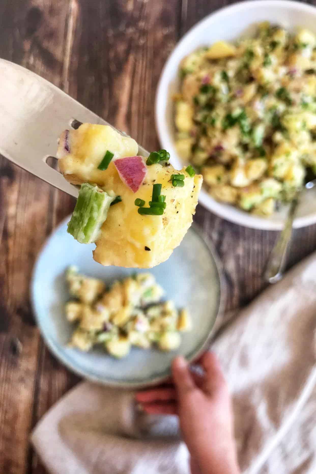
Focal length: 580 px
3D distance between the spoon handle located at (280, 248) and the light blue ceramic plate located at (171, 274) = 12.3 cm
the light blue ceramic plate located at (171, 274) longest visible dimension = 20.3 cm
